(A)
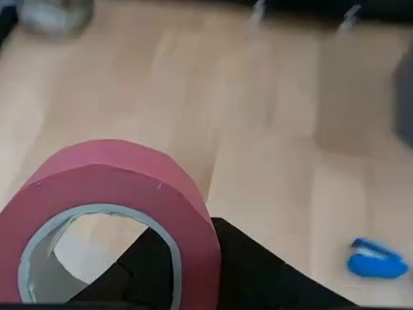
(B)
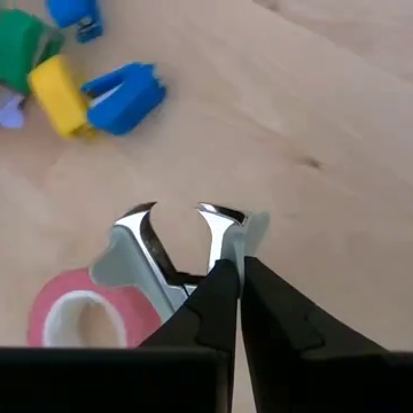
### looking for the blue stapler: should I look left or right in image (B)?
left

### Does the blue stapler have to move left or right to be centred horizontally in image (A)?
left

